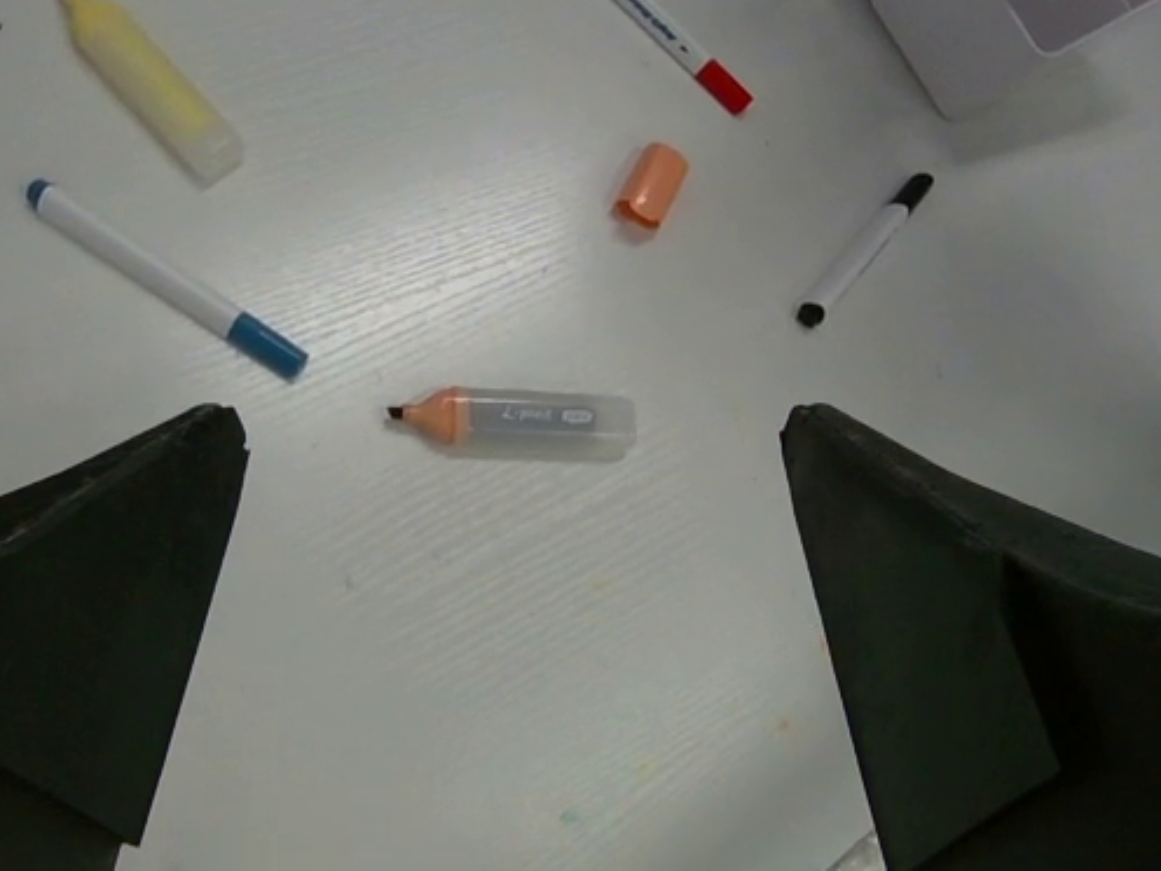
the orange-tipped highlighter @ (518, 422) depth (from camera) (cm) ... 36.8
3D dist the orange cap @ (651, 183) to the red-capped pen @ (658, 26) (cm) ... 9.8
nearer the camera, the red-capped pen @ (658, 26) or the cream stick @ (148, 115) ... cream stick
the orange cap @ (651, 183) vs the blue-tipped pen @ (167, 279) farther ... orange cap
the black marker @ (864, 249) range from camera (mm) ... 459
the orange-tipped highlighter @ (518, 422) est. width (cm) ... 2.7
